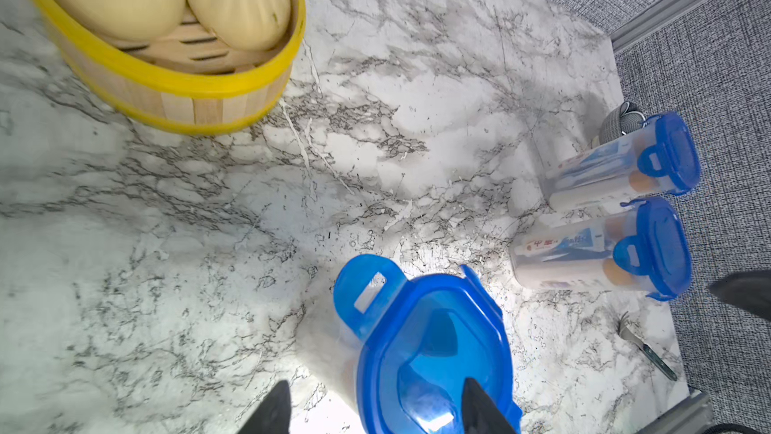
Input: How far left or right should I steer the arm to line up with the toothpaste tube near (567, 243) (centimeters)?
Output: Around 20.8 centimeters to the right.
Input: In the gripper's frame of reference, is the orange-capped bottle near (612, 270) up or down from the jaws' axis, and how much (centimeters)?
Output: It's 7.5 centimeters down in the gripper's frame.
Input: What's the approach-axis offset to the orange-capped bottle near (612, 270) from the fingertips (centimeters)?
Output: That'd be 16.9 centimeters.
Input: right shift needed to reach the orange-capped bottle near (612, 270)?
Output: Yes
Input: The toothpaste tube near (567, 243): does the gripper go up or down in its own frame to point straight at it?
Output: Go down.
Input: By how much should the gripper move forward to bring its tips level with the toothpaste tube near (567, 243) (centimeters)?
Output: 21.1 centimeters in the pointing direction.
